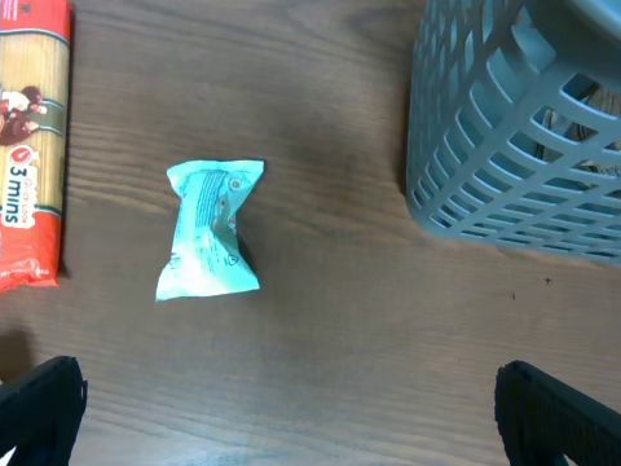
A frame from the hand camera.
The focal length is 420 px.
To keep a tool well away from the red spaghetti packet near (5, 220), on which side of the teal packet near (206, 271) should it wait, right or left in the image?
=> right
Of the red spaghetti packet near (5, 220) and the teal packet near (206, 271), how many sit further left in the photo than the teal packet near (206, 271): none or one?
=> one
